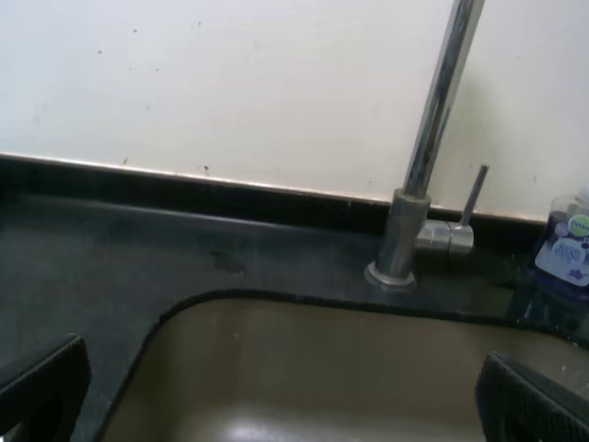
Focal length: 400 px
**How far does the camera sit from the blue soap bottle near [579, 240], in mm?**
437 millimeters

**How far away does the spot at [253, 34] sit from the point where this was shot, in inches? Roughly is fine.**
17 inches

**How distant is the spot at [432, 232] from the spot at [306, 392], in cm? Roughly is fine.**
22 centimeters

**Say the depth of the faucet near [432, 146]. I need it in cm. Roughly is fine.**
38 centimeters

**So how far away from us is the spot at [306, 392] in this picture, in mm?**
437 millimeters

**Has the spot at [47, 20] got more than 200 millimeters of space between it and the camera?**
yes

